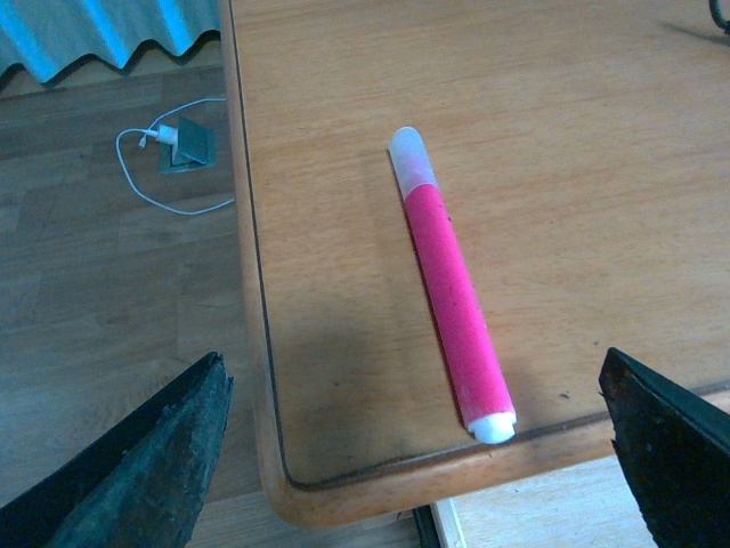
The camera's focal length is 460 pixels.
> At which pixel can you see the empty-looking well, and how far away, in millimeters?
Not visible
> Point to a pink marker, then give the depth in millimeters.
(455, 309), 150 mm
